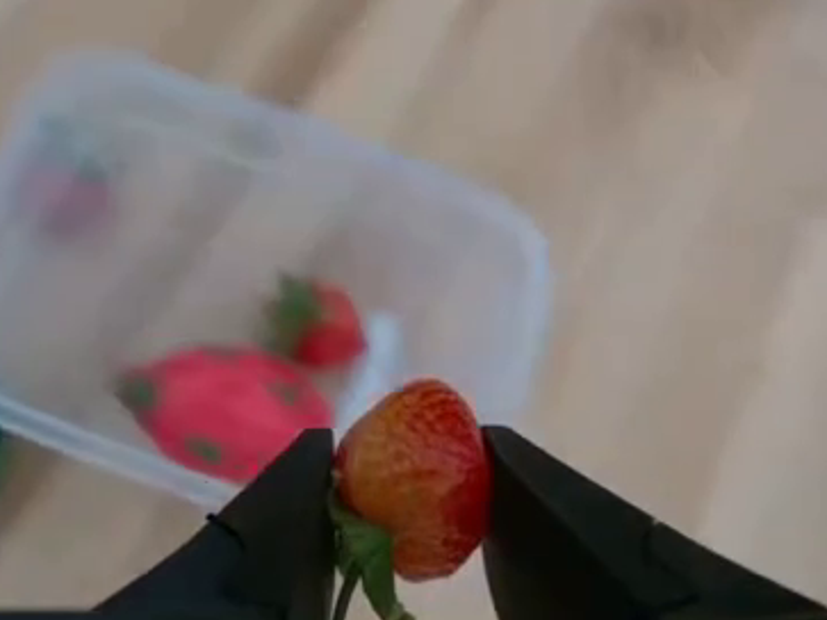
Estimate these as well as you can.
### If the left half of the photo were blacked out, could you still see the part of the container at <165, 192>?
[A] yes [B] no
B

### For a narrow frame that holds only half the photo, left or right, which half should go in so the part of the container at <165, 192> is excluded?
[A] right [B] left
A

